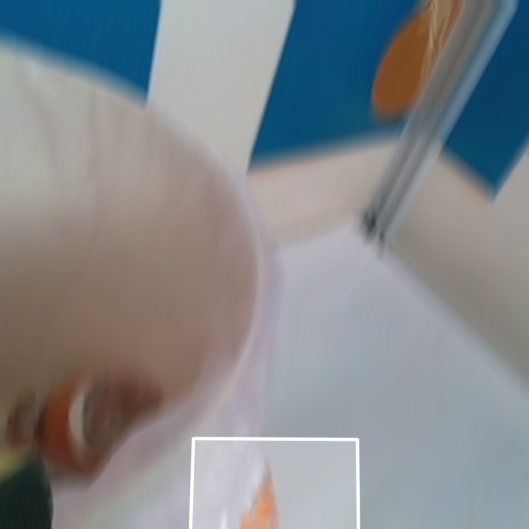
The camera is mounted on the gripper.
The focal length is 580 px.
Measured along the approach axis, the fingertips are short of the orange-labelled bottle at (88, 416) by 19.6cm.
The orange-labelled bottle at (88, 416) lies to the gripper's left.
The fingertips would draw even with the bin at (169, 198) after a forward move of 22.2cm.
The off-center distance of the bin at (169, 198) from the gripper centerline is 8.5cm left.
